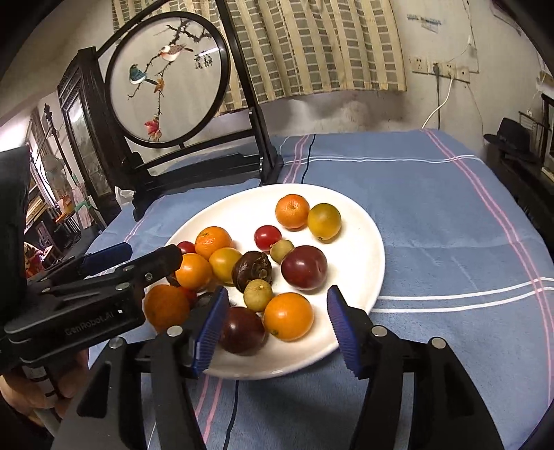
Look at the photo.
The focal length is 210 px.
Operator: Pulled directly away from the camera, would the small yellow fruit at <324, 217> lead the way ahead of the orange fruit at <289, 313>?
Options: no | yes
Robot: yes
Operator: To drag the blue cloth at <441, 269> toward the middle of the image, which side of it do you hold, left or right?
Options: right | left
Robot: left
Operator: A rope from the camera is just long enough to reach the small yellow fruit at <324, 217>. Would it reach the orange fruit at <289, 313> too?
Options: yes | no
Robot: yes
